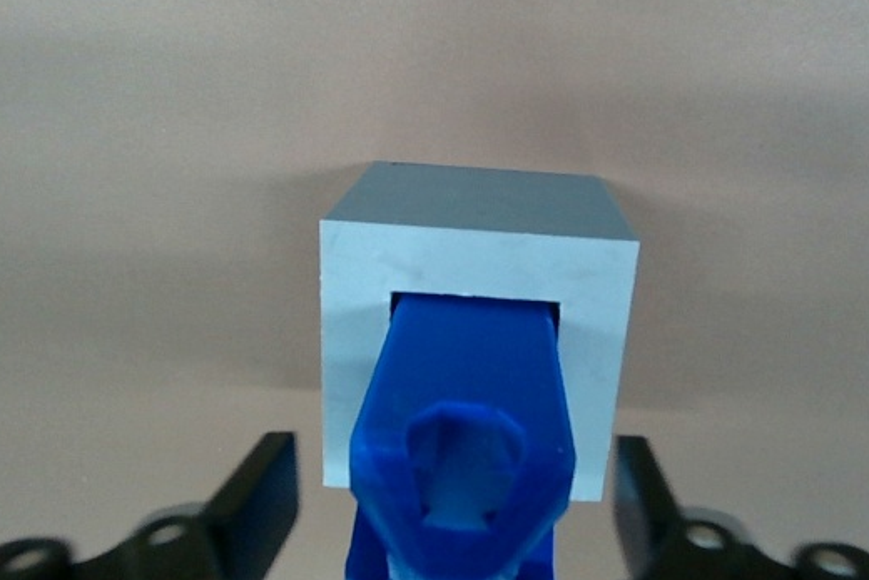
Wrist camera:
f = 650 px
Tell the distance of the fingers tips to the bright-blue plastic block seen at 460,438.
Measured at the fingertips, my distance to the bright-blue plastic block seen at 460,438 is 0.015 m.
